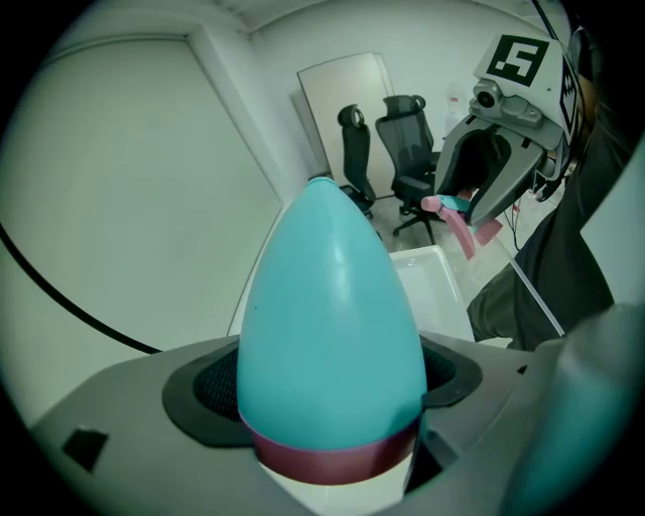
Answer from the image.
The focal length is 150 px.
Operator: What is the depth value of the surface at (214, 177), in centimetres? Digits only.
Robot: 96.3
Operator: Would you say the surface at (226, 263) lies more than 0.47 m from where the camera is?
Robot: yep
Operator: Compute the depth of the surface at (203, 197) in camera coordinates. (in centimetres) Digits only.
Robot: 88.2
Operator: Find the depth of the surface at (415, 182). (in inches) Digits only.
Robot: 35.1
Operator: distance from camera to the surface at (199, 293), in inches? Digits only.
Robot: 32.0
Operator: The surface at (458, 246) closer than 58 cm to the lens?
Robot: nope
